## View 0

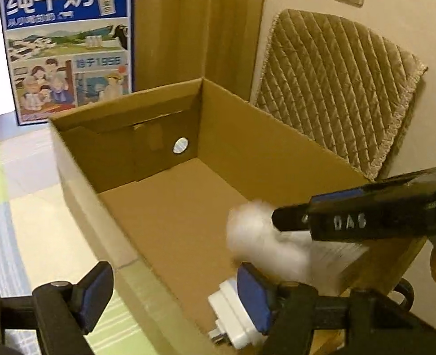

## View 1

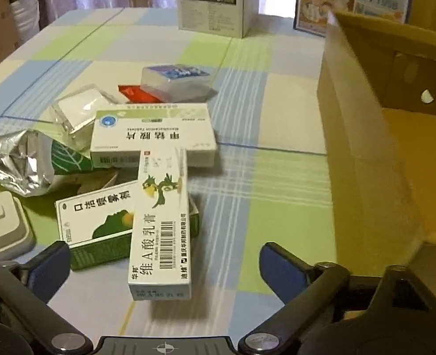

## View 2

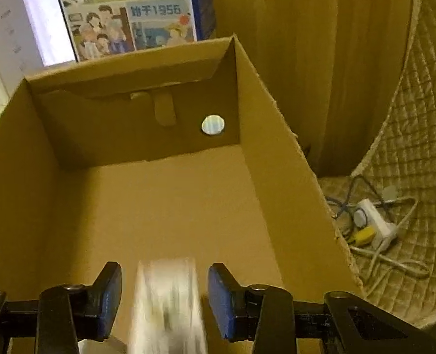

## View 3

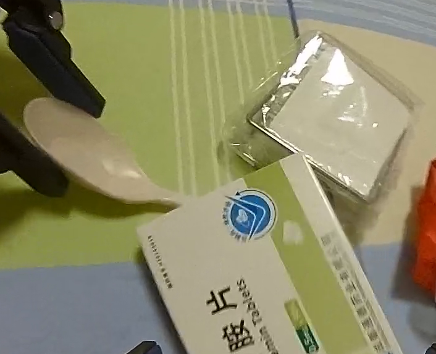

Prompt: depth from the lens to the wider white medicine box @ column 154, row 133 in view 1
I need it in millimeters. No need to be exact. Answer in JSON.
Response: {"answer_mm": 314}

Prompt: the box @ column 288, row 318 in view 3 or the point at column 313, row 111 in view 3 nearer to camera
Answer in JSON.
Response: {"answer": "box @ column 288, row 318 in view 3"}

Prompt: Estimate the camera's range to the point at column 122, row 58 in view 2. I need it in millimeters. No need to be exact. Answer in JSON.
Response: {"answer_mm": 313}

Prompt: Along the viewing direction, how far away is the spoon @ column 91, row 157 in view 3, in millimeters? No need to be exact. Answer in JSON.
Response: {"answer_mm": 177}

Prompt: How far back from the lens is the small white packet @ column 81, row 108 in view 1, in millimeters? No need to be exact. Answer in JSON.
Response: {"answer_mm": 355}

